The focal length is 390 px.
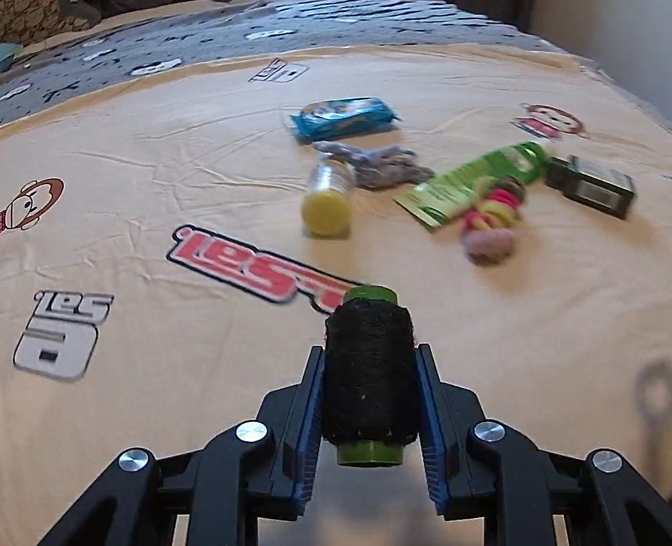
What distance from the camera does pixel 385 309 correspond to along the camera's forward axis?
11.7 cm

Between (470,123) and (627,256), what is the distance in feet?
0.711

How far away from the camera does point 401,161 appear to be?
0.283 m

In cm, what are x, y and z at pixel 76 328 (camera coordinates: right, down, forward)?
(-15.3, 3.3, 19.4)

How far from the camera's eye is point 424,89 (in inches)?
17.36

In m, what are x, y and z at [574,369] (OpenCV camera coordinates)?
(0.124, 0.052, 0.175)

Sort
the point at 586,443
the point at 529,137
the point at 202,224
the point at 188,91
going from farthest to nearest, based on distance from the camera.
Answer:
1. the point at 188,91
2. the point at 529,137
3. the point at 202,224
4. the point at 586,443

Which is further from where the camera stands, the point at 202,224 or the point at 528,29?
the point at 528,29

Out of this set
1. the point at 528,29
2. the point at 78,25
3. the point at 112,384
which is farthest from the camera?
the point at 528,29

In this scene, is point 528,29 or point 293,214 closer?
point 293,214

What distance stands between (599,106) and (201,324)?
59.9cm

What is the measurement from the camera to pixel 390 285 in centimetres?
22.0

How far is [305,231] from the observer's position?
25.3 cm

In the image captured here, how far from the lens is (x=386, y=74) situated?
47.5 cm

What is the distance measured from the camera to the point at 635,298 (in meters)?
0.206

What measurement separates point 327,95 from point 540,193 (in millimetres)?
259

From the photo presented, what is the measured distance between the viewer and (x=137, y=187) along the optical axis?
297 millimetres

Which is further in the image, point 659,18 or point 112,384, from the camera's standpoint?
point 659,18

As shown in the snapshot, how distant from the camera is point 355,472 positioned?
5.82 inches

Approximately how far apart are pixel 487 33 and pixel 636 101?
352 millimetres

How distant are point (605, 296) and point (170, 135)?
404mm

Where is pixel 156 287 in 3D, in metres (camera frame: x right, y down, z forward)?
(-0.107, 0.009, 0.218)

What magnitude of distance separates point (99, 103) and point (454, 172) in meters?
0.486
